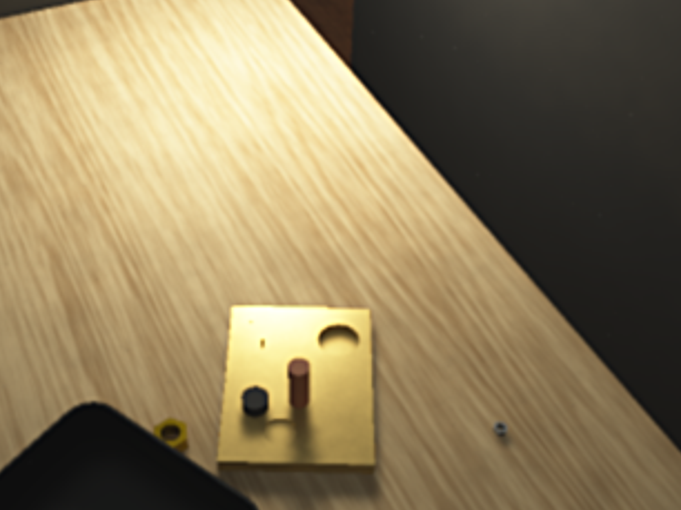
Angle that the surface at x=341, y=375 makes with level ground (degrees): 0
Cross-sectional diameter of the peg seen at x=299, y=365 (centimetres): 2
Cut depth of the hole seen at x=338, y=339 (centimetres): 1
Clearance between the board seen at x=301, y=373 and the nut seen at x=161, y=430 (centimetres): 3
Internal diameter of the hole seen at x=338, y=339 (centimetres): 5
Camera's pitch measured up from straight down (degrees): 46
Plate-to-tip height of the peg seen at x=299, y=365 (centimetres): 5
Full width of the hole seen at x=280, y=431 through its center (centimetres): 3
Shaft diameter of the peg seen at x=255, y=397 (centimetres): 3
